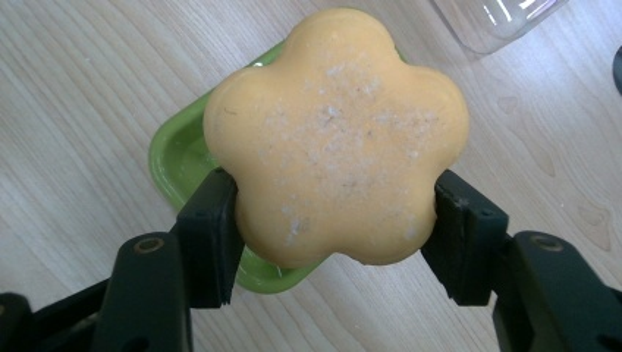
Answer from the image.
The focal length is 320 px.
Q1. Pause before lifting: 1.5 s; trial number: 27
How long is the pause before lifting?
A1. 1.5 s

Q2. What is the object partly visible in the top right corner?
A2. It is a clear plastic container or lid.

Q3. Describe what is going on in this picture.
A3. A black two-fingered gripper has its fingers on either side of a pale orange, flower-shaped piece that looks like soap. Beneath it is a green dish on a light wood-grain surface. Part of a clear plastic container shows at the top right, and a bit of something dark is at the right edge.

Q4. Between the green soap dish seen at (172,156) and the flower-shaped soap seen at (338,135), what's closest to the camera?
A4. The flower-shaped soap.

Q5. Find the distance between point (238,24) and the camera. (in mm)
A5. Approximately 169 millimetres.

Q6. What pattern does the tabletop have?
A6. It has a light wood-grain pattern.

